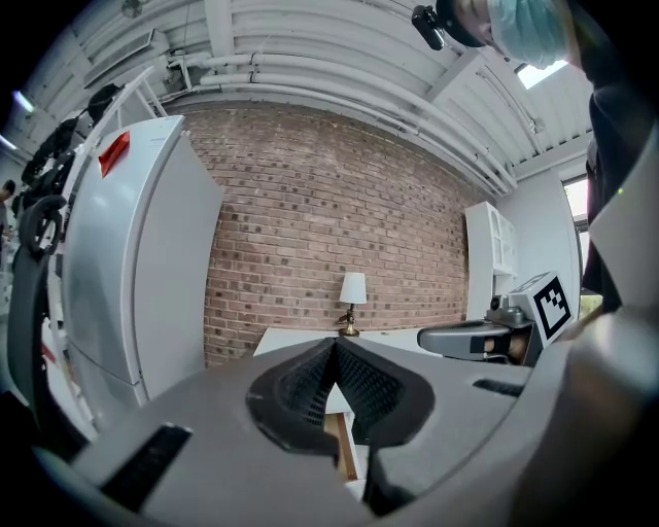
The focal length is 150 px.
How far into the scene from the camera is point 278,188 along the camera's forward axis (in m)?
0.940

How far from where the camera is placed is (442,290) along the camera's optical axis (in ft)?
3.988

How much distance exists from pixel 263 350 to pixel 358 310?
0.643 m

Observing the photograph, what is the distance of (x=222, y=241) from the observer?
2.723 feet

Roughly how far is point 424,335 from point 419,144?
2.004m

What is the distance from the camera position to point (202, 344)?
2.212 feet

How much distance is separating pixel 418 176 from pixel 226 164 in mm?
1628

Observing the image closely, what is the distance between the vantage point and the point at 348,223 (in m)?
1.039

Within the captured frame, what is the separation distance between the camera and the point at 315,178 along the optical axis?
1.008 m

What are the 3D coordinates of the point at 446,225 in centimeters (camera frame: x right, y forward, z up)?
(112.5, 129.8, 35.1)

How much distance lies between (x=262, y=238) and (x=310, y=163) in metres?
0.643

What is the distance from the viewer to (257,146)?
0.921 m

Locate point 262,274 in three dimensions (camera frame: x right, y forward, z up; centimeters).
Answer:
(-41.1, 87.6, -7.5)

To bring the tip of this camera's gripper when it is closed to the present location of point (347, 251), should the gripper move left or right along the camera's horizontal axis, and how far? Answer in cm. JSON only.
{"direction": "right", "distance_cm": 10.0}

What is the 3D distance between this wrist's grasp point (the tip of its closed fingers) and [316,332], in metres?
0.874

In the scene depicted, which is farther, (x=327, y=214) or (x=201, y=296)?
(x=327, y=214)

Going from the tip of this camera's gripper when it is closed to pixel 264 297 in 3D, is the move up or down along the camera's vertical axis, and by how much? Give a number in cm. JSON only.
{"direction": "down", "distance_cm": 16.3}

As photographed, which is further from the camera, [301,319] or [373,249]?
[373,249]

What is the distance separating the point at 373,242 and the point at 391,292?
39.3 cm

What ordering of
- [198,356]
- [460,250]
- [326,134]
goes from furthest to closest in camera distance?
[460,250], [326,134], [198,356]

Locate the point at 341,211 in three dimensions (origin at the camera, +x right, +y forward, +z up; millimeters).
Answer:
(69, 1033, 345)

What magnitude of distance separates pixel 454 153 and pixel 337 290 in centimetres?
199.5

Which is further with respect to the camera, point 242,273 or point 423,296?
point 423,296

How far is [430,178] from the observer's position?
4.305ft

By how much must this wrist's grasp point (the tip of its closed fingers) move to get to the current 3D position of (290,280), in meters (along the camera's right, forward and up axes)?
(-0.252, 0.806, -0.060)

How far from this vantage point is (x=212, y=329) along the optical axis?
0.767 meters

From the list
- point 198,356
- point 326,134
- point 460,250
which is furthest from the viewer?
point 460,250
